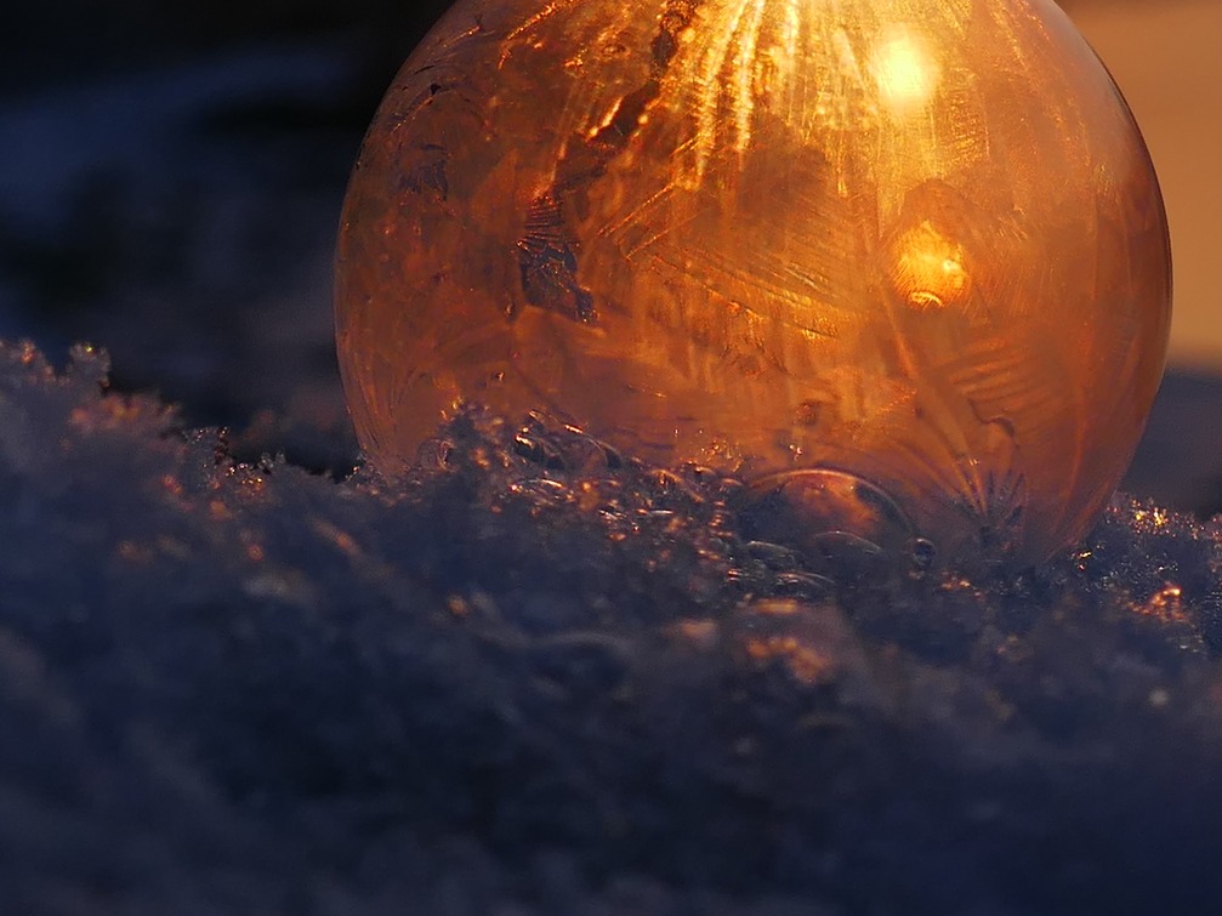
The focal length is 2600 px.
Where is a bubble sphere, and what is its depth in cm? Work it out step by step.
Pixel: (771, 214)
Edges: (367, 140), (1169, 295)
Size in pixels = sqrt((1169 - 367)^2 + (295 - 140)^2) = 817 px
Actual size: about 4.9 cm
Distance = focal length * actual size / size in pixels = 2600 * 4.9 / 817 = 15.6 cm
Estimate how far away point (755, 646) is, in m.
0.129
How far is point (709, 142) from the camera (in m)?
0.153
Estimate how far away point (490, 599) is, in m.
0.131
